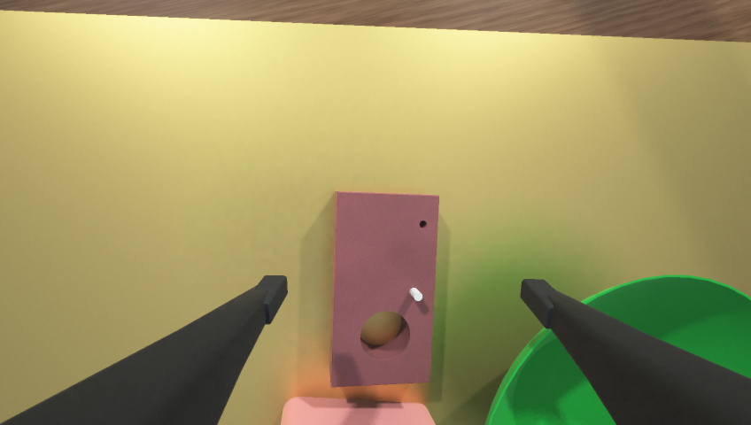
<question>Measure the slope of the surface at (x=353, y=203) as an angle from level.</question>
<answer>0 degrees.</answer>
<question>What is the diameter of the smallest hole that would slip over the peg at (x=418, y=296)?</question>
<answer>0.005m.</answer>
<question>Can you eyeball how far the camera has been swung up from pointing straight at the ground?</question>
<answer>10 degrees.</answer>
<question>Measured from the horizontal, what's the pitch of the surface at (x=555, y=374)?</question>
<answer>0 degrees.</answer>
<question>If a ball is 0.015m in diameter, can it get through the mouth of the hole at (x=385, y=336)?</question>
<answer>Yes.</answer>
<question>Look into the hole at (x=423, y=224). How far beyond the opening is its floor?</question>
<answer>0.008m.</answer>
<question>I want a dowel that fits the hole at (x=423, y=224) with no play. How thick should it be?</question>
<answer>0.004m.</answer>
